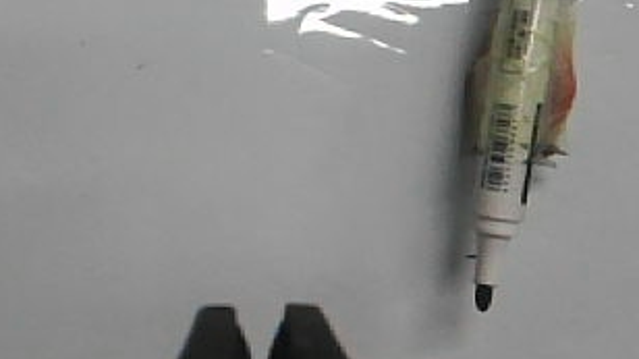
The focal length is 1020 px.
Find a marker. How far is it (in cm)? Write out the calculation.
Position in the image: (517, 67)
Edges: (486, 54), (550, 63)
Apparent size = √((550 − 486)² + (63 − 54)²) = 65 px
True size ≈ 1.7 cm
Distance from the camera = focal length × true size ÷ apparent size = 1020 × 1.7 ÷ 65 = 26.7 cm
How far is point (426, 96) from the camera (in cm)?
30.1
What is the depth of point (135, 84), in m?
0.295
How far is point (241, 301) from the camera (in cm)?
30.1
